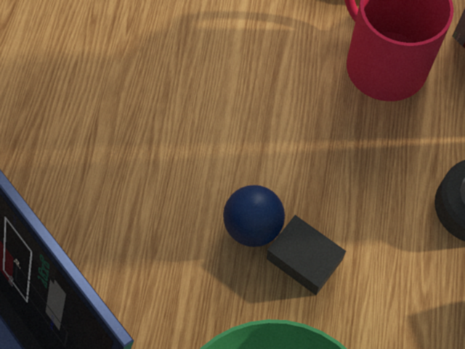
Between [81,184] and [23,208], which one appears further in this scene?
[81,184]

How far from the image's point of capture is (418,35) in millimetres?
752

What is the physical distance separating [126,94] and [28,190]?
0.458 feet

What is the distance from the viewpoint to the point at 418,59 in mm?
674

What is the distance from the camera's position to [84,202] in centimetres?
70.5

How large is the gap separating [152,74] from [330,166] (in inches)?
8.28

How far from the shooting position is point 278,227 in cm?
65.0

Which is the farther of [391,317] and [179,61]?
[179,61]

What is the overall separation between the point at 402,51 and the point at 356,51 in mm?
62

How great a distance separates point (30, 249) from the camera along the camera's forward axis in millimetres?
506

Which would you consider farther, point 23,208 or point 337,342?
point 337,342

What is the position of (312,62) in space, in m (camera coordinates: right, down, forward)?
(0.084, -0.118, 0.763)

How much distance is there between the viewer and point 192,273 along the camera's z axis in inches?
26.56

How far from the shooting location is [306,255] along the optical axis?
2.130ft

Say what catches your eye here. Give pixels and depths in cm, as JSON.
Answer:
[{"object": "ball", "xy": [253, 216], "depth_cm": 63.8}]

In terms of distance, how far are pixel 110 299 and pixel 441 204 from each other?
1.041ft

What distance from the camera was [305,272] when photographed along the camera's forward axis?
64.3cm

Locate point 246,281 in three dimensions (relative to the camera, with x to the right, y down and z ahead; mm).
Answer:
(13, 98, 671)
